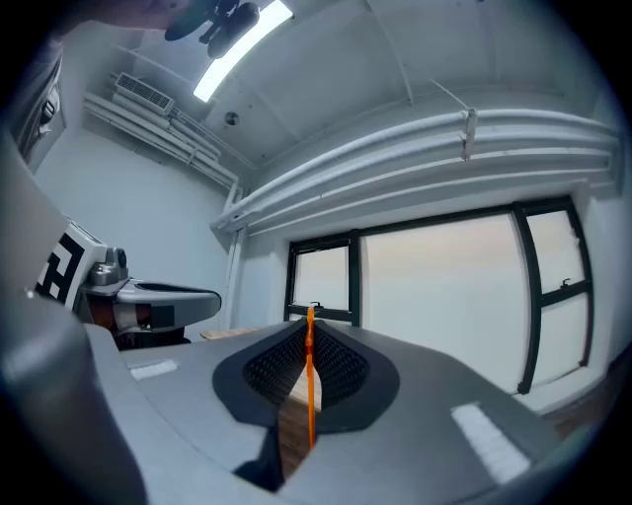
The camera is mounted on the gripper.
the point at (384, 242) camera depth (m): 1.4
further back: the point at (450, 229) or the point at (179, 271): point at (179, 271)
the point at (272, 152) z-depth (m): 2.0
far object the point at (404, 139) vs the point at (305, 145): point at (305, 145)
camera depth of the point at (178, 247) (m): 1.5
